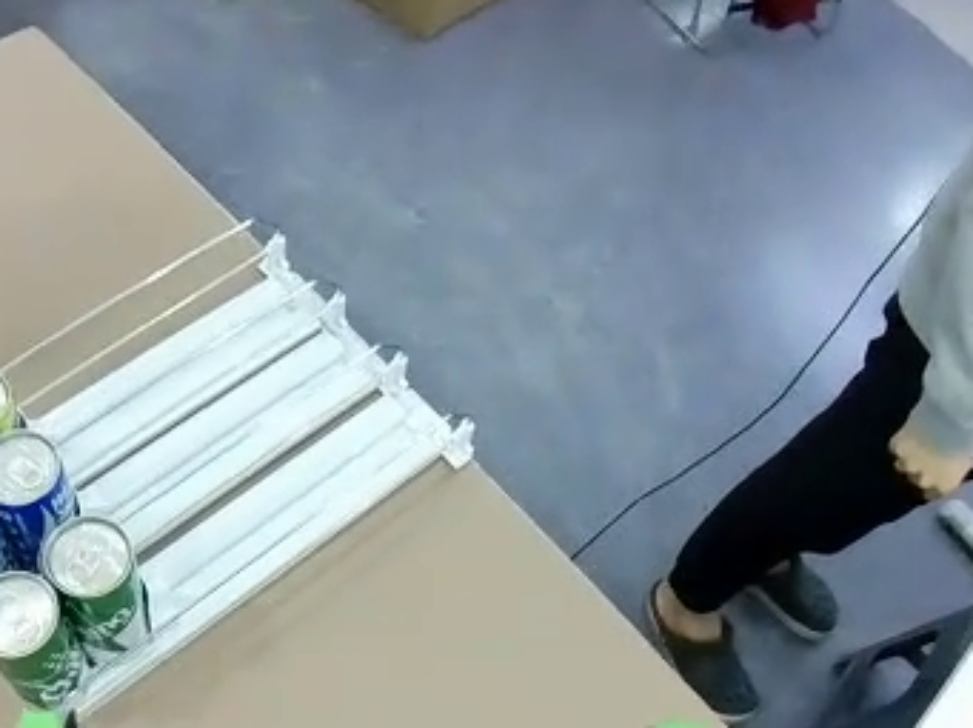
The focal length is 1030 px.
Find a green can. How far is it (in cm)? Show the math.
Pixel: (92, 566)
Opposite edges: (63, 604), (134, 568)
Span in pixels = √((134 − 63)² + (604 − 568)²) = 80 px
Actual span ≈ 4.7 cm
Distance from the camera = focal length × actual span ÷ span in pixels = 1030 × 4.7 ÷ 80 = 60.5 cm
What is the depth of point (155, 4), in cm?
233.5
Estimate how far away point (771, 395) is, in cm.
194.0
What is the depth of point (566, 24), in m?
2.435
